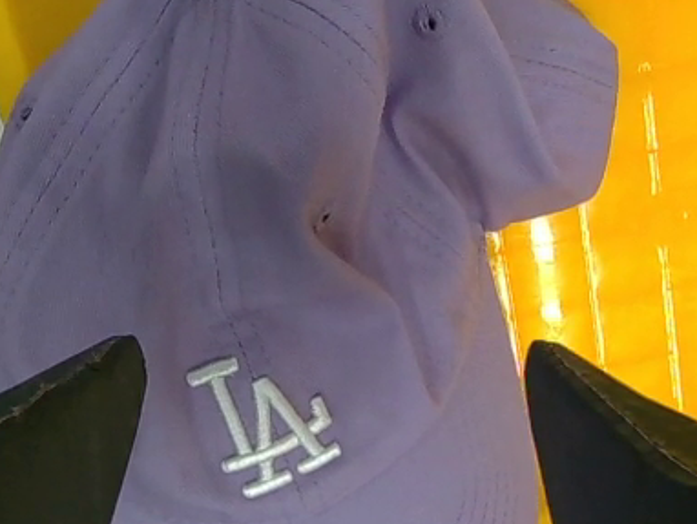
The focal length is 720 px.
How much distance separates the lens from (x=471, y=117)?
18.1 cm

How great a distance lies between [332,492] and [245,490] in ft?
0.08

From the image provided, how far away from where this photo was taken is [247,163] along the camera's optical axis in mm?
161

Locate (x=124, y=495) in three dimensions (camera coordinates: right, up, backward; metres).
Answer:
(-0.062, -0.065, -0.197)

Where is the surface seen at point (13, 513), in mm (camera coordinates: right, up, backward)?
(-45, -34, -96)

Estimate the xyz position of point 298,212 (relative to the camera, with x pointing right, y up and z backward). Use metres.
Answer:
(-0.011, 0.011, -0.165)

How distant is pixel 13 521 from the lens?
9.6cm

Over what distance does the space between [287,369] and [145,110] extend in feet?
0.23

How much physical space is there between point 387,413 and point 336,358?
0.85 inches

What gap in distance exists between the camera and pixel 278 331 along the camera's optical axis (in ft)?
0.58

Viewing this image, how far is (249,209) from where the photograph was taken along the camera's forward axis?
164mm

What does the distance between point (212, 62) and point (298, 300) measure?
58 millimetres

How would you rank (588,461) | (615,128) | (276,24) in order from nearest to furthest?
(588,461) < (276,24) < (615,128)

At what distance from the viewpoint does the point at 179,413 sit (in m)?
0.18

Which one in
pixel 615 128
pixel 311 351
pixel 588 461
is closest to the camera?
pixel 588 461

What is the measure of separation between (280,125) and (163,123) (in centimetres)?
2.6

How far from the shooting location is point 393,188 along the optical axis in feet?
0.60

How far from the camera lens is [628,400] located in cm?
10.3

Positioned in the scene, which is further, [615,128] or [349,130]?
[615,128]

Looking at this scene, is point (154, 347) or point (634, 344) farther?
point (634, 344)

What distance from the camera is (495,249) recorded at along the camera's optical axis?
0.25 m

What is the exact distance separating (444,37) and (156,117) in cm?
7.0

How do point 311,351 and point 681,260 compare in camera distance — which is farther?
point 681,260
